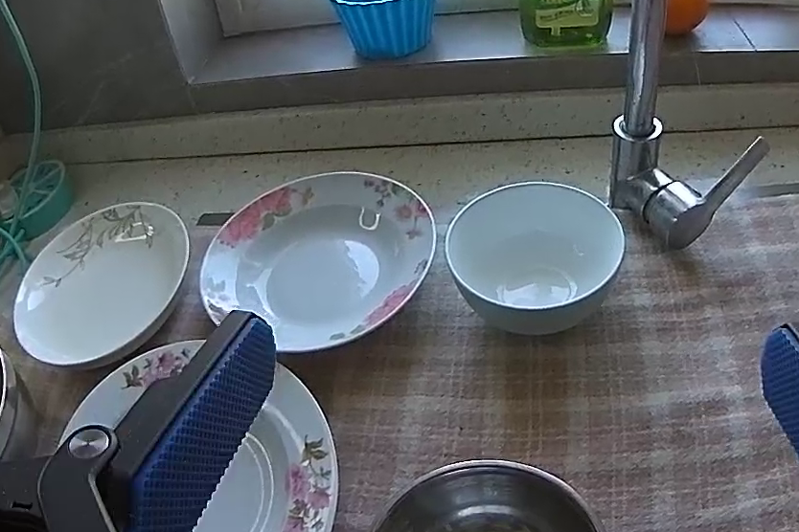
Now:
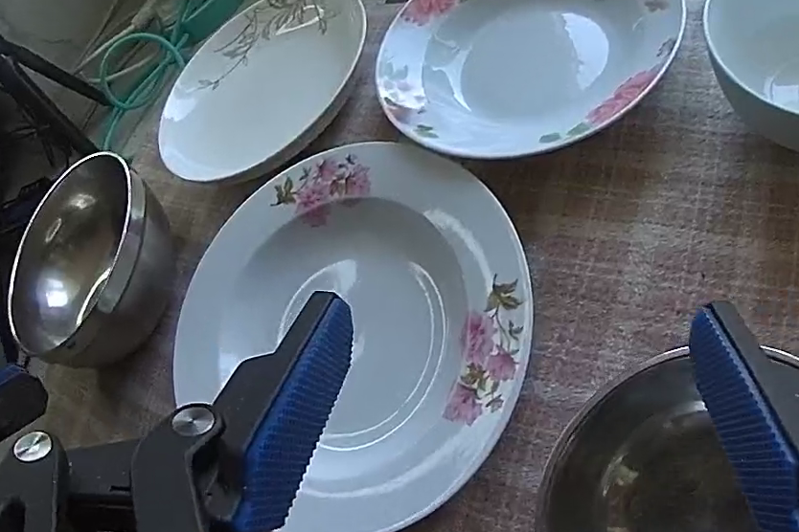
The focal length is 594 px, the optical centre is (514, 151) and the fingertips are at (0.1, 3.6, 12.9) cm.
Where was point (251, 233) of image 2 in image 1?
[108, 410]
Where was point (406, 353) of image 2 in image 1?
[244, 500]
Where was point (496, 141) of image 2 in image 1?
[296, 339]
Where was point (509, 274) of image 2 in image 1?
[316, 435]
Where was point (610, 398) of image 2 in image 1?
[405, 499]
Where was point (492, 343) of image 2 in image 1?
[310, 484]
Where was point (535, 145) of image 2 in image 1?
[326, 342]
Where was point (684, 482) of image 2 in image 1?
out of view
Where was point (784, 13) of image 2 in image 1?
[508, 235]
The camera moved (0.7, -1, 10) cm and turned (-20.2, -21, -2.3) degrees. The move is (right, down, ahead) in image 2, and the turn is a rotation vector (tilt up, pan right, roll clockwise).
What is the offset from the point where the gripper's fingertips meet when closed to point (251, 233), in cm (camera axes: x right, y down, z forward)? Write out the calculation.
Match in image 1: (108, 410)
Lens distortion: too large to triangulate
Estimated depth: about 30.6 cm
Right of the camera: about -14.7 cm
Down from the camera: about 4.6 cm
From the fingertips = (right, down, depth) - fingertips = (-14.7, 4.6, 30.6) - (0.1, 3.6, 12.9) = (-14.8, 1.0, 17.7) cm
Between the fingers? no
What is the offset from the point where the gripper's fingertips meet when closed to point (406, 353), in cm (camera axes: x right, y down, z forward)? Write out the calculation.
Match in image 1: (244, 500)
Lens distortion: too large to triangulate
Estimated depth: about 25.8 cm
Right of the camera: about -5.0 cm
Down from the camera: about 9.3 cm
From the fingertips = (right, down, depth) - fingertips = (-5.0, 9.3, 25.8) - (0.1, 3.6, 12.9) = (-5.1, 5.7, 12.9) cm
Between the fingers? no
